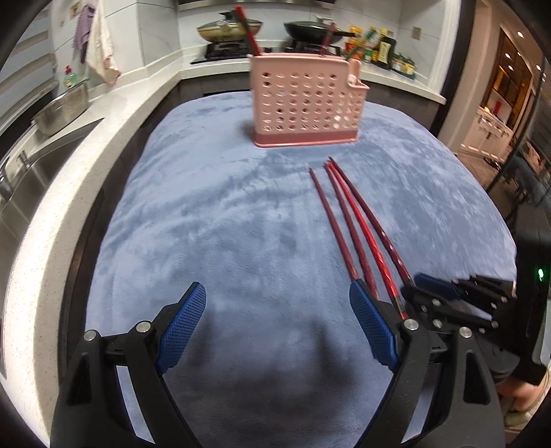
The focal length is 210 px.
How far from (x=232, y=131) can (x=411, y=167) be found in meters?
0.319

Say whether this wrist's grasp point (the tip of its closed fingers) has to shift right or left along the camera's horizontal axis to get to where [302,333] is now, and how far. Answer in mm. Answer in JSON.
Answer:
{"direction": "right", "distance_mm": 22}

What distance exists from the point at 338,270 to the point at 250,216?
10.7 centimetres

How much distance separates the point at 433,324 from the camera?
11.4 cm

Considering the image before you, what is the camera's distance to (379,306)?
86mm

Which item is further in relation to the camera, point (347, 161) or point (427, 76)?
point (427, 76)

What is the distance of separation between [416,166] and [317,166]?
185 mm

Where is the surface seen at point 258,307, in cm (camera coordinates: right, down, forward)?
(-1.4, 7.1, 16.8)

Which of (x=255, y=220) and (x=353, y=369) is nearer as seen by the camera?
(x=353, y=369)

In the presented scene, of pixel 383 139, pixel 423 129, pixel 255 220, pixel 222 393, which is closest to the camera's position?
pixel 222 393

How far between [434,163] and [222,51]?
98.3cm

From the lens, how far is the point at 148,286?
16.9 centimetres

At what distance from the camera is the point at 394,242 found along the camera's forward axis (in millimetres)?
213

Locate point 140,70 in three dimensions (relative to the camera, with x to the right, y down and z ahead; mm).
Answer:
(-515, -581, 519)

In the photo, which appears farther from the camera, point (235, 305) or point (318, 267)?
point (318, 267)

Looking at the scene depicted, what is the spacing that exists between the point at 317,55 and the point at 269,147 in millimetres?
179

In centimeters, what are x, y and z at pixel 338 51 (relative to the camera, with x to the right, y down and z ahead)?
(31.2, -86.0, 76.9)

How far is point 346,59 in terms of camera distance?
22.0cm

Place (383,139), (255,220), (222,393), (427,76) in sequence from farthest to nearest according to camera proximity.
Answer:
(427,76)
(383,139)
(255,220)
(222,393)

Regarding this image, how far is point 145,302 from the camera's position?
0.521 feet

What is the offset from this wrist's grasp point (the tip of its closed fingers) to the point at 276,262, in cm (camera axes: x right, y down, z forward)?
(0.1, 0.1, 6.4)

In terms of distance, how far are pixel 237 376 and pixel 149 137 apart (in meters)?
0.469

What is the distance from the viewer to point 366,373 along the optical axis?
0.132m

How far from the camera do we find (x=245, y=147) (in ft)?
1.027

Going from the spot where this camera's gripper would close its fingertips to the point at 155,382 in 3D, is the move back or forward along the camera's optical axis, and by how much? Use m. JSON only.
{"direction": "back", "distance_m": 0.086}

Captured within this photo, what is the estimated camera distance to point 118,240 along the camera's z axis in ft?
0.670

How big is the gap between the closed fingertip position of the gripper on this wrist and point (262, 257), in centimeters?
6.7
